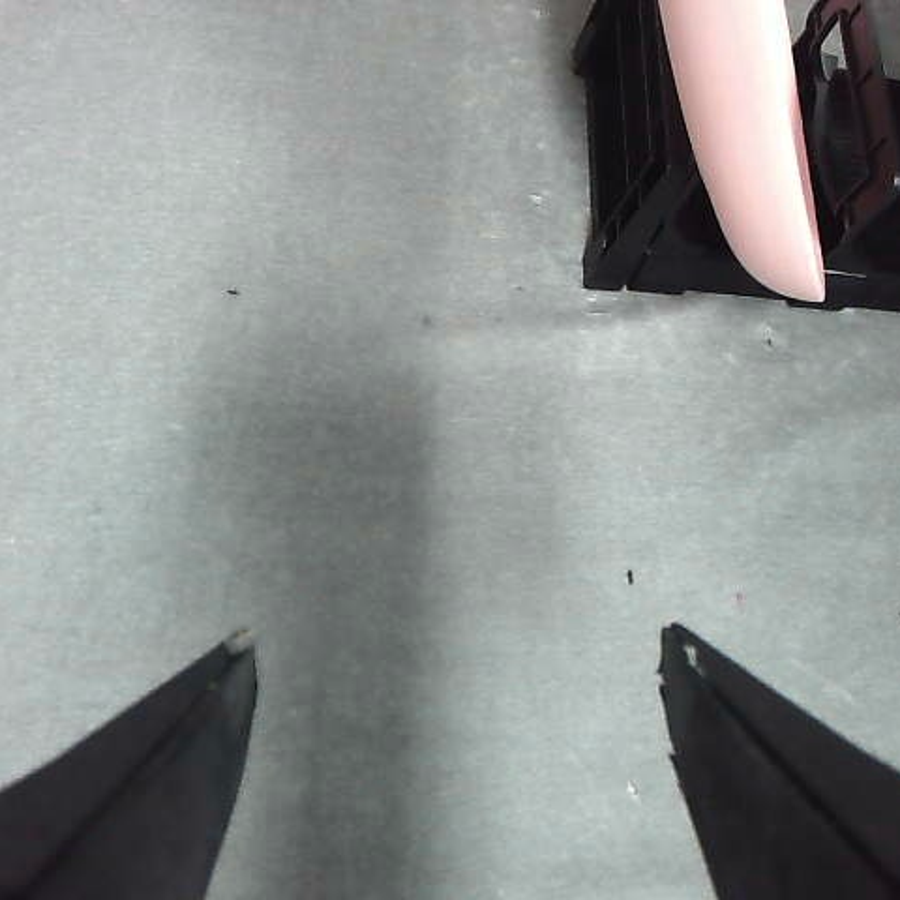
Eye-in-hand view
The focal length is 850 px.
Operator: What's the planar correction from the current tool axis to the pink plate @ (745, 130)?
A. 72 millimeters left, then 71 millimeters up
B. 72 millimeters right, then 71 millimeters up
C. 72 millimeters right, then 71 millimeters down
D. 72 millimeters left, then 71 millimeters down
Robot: B.
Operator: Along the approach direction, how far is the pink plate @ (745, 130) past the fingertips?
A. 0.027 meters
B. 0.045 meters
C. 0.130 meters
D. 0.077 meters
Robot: C.
